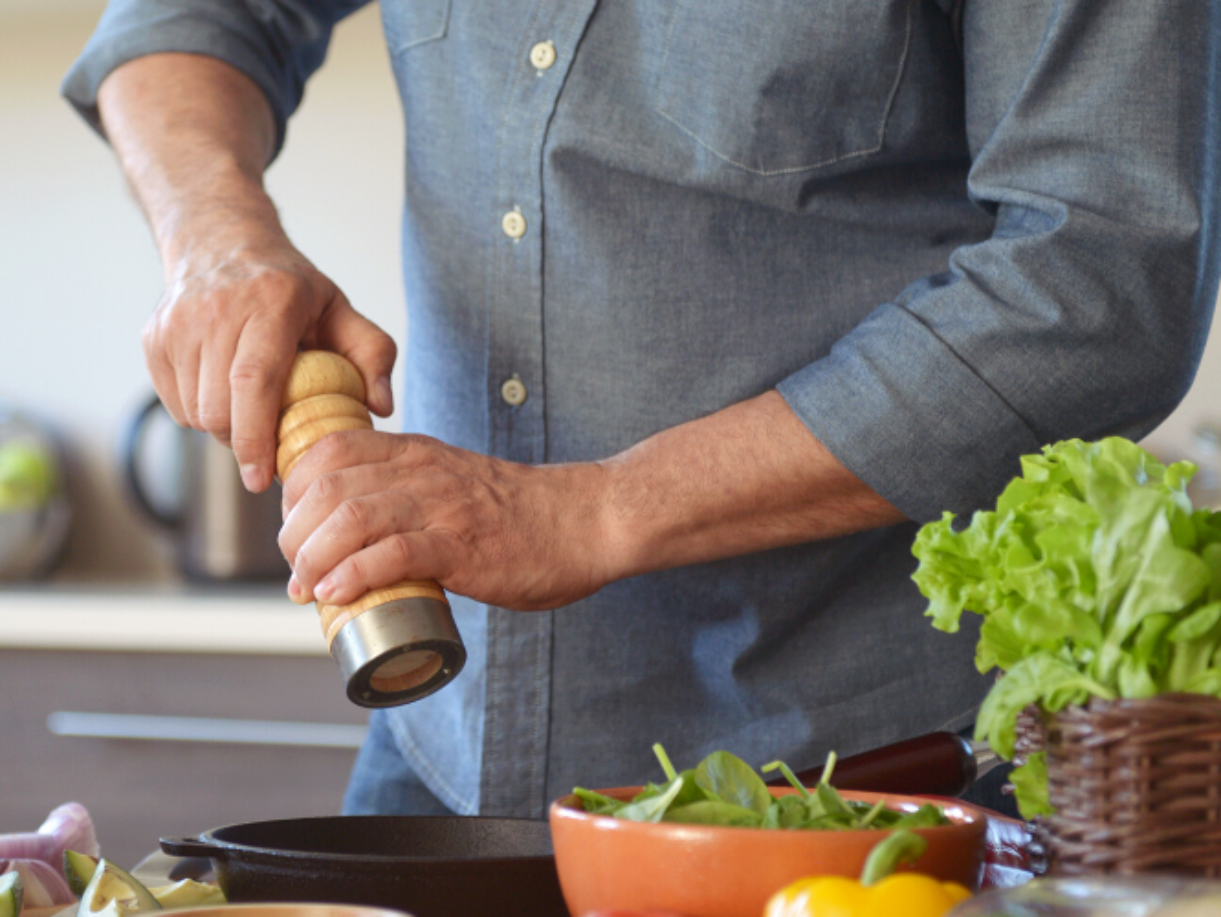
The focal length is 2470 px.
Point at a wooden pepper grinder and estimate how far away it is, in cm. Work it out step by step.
Location: (380, 618)
Edges: (305, 351), (409, 703)
Apparent size = sqrt((409 - 305)^2 + (703 - 351)^2) = 367 px
True size: about 18.0 cm
Distance = focal length * true size / apparent size = 2470 * 18.0 / 367 = 121.1 cm
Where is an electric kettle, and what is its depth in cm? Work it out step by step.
Location: (206, 501)
Edges: (129, 417), (274, 580)
Apparent size = sqrt((274 - 129)^2 + (580 - 417)^2) = 218 px
True size: about 25.3 cm
Distance = focal length * true size / apparent size = 2470 * 25.3 / 218 = 286.7 cm
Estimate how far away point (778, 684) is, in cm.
153.8
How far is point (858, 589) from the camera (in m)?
1.54
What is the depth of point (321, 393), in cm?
129.3
